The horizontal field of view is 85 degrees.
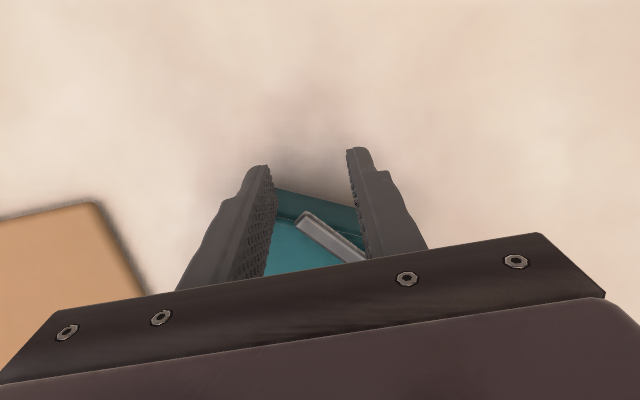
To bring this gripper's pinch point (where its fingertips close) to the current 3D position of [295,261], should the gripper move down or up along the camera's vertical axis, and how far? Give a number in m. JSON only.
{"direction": "down", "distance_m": 0.048}

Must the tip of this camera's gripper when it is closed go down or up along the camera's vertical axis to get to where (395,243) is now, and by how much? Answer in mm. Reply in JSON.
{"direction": "down", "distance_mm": 24}

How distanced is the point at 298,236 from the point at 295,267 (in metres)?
0.021

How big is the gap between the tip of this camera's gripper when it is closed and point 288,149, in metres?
0.047

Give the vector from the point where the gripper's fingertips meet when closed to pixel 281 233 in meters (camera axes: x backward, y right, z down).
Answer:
(-0.011, -0.017, 0.031)

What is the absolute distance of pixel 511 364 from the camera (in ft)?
0.157

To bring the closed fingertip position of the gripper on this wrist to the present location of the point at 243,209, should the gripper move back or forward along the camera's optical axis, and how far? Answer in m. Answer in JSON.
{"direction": "back", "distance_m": 0.048}

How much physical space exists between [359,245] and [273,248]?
0.049m

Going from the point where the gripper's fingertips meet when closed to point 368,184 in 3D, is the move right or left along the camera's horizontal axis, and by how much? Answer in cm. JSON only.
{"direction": "right", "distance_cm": 2.3}

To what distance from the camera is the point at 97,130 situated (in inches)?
8.58

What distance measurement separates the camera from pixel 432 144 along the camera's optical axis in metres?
0.224

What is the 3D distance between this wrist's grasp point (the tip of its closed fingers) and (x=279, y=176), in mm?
52

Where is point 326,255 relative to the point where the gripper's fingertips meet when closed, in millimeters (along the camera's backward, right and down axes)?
(-18, 9, 44)

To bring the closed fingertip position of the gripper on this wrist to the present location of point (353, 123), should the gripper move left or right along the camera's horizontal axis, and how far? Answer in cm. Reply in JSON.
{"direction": "right", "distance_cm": 2.6}

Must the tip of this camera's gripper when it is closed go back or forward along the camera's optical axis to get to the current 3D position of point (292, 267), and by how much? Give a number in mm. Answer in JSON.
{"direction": "forward", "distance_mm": 21}

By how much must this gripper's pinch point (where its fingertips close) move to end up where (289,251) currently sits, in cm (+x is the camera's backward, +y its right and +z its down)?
(-1.6, -1.3, 4.2)

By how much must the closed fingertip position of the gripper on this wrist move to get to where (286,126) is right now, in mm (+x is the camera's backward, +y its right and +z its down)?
(-33, -16, -34)

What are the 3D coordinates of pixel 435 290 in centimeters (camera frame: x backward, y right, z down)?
(-6.4, 2.1, 1.7)

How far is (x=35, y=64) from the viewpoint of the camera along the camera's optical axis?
7.93 inches

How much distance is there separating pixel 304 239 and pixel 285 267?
22 millimetres
